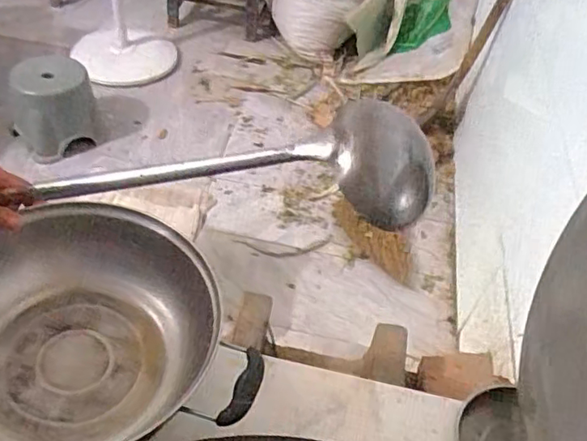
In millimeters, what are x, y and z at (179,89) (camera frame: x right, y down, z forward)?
(-410, -469, 2064)

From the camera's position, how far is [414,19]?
6.904ft

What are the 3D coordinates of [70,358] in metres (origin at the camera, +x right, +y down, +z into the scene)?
(-0.216, 0.134, 0.553)

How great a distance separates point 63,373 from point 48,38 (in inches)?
87.77

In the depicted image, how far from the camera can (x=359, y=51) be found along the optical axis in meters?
2.23

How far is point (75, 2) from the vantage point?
235.4 cm

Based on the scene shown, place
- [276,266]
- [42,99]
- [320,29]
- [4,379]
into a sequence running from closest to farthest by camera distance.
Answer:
1. [4,379]
2. [276,266]
3. [42,99]
4. [320,29]

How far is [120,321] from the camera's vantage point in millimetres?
584

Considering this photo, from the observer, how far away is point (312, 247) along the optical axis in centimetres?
162.6

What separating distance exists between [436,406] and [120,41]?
2055 millimetres

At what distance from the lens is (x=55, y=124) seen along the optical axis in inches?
71.30

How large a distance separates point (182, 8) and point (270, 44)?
435mm

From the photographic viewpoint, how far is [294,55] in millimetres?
2304

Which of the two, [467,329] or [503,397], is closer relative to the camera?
[503,397]

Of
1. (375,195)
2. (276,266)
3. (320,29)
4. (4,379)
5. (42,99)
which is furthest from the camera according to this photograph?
(320,29)

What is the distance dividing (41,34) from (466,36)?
1.73m

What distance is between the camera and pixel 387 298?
60.95 inches

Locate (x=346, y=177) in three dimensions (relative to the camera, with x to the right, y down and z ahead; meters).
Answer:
(0.040, -0.033, 0.443)

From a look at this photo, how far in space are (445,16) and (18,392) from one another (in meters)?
1.97

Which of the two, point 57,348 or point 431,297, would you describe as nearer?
point 57,348

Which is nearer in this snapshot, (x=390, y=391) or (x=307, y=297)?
(x=390, y=391)

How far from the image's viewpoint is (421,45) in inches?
85.75

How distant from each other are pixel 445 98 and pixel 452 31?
0.36 m
